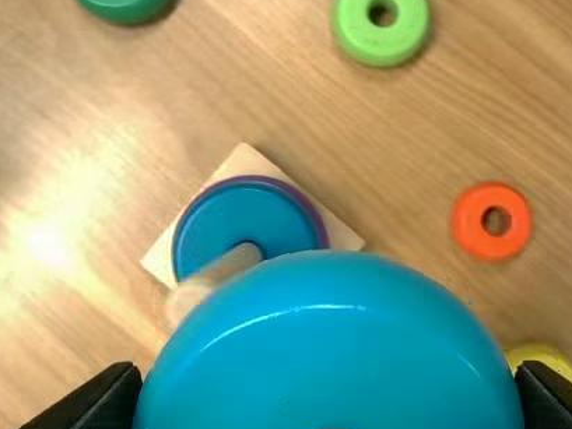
What's the range from the camera to the spot at (x=325, y=30), in millimetres? Return JSON. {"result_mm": 303}
What's the range from the camera to the spot at (x=386, y=351), in millimetres? Return JSON. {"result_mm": 77}
What's the range from the camera to the spot at (x=76, y=172), in millimetres? Return JSON. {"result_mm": 306}
What's the range from the camera to the spot at (x=322, y=154), in millimetres? Return JSON. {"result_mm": 303}
